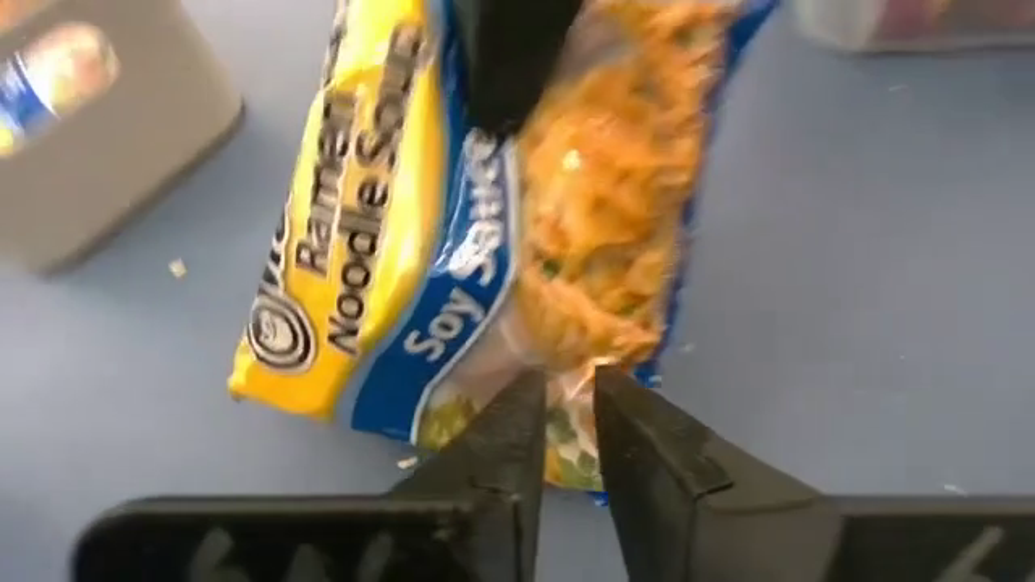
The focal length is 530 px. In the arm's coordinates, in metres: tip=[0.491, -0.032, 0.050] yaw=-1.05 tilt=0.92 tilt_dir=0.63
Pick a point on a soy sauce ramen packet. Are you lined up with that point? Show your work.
Soy sauce ramen packet: pixel (476, 261)
Going straight down, the gripper lands at: (572, 396)
Offset right in the image ≈ -0.018 m
Offset up in the image ≈ 0.023 m
Image right, in the arm's axes = (cos(yaw), sin(yaw)) = (cos(-1.05), sin(-1.05)) = (0.498, -0.867)
Image up, in the arm's axes = (-sin(yaw), cos(yaw)) = (0.867, 0.498)
Move = offset right × image right + offset up × image up = -0.018 × (0.498, -0.867) + 0.023 × (0.867, 0.498) = (0.011, 0.027) m
Goal = tip + move = (0.491, -0.032) + (0.011, 0.027) = (0.502, -0.005) m
Length of the move = √(0.011² + 0.027²) = 0.029 m
Lined up (within 0.02 m)? 0.029 ≥ 0.02, so no
